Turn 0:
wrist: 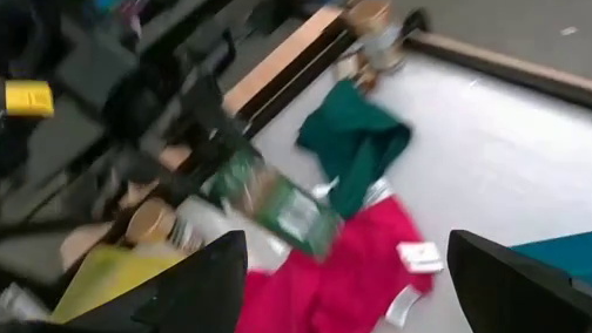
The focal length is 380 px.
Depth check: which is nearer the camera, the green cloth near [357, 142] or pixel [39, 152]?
the green cloth near [357, 142]
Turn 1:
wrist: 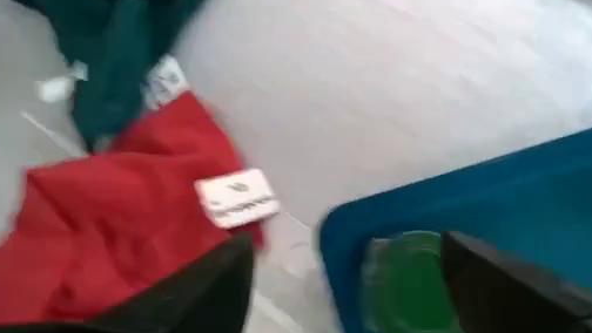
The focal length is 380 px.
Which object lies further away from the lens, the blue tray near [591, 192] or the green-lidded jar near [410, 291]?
the blue tray
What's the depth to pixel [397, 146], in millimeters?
about 265 millimetres
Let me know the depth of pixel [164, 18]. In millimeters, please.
about 311 millimetres
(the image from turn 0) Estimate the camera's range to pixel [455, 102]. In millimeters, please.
about 547 millimetres
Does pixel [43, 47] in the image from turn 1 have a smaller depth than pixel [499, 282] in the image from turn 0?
nope
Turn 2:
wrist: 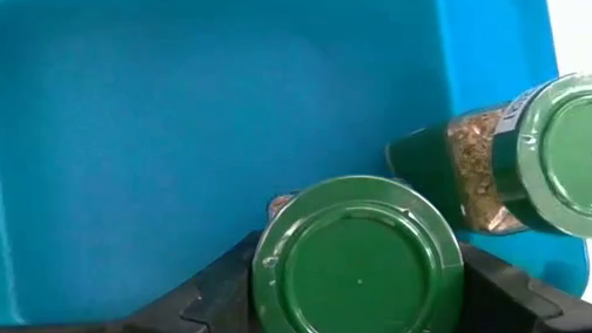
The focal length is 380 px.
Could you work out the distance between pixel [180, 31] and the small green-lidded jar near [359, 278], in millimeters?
about 174 millimetres
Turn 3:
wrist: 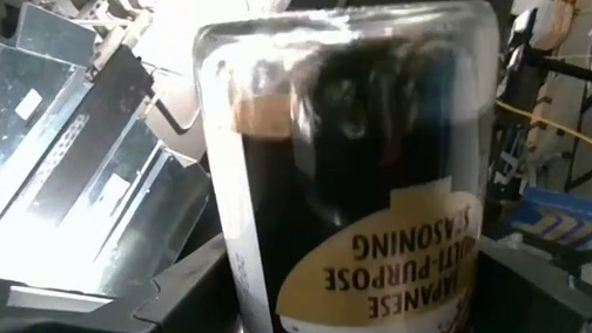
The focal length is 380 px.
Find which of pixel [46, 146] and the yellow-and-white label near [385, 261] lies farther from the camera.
pixel [46, 146]
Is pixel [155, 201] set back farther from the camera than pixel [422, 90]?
yep
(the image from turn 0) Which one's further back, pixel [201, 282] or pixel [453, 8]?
pixel [453, 8]
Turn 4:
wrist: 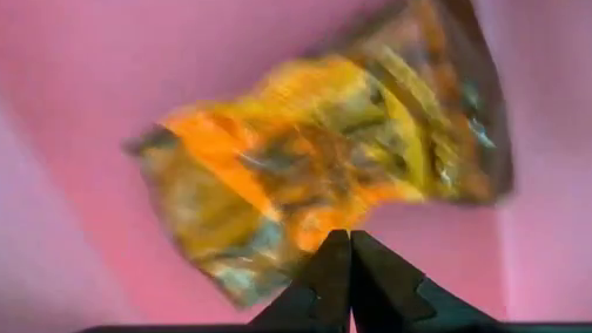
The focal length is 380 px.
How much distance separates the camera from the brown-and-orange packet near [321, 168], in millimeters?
about 136 millimetres
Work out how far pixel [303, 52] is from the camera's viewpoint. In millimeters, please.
about 133 millimetres
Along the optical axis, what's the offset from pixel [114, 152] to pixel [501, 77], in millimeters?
about -25 millimetres
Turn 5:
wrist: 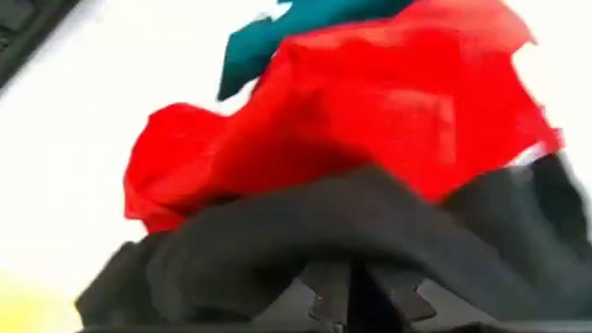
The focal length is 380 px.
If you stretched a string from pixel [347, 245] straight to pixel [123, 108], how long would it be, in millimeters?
about 278 millimetres
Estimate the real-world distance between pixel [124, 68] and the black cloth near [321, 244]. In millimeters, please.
about 292 millimetres
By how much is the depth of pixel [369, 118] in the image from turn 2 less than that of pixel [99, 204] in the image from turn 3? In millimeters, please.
2045 millimetres
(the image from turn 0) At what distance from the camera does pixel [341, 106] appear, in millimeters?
about 581 millimetres
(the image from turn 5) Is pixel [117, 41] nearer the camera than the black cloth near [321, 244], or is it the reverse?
the black cloth near [321, 244]
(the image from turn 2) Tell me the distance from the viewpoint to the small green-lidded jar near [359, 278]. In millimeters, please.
about 80 millimetres
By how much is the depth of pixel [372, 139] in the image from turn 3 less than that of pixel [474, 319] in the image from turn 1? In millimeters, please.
20 millimetres
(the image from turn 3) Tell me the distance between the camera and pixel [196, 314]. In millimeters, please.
about 71 millimetres
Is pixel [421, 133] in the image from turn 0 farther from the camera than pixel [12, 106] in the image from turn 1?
yep
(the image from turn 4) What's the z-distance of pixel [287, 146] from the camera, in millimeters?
about 133 millimetres
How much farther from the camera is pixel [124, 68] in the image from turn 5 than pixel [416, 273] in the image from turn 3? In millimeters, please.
250 millimetres
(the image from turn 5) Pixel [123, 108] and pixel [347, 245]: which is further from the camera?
pixel [123, 108]
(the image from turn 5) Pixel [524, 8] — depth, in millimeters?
about 216 millimetres
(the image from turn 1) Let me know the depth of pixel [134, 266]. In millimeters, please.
about 257 millimetres
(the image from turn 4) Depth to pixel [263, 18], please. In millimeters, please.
about 132 millimetres
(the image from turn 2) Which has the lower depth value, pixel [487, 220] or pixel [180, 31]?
pixel [487, 220]
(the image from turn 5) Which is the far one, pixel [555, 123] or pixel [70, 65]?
pixel [70, 65]
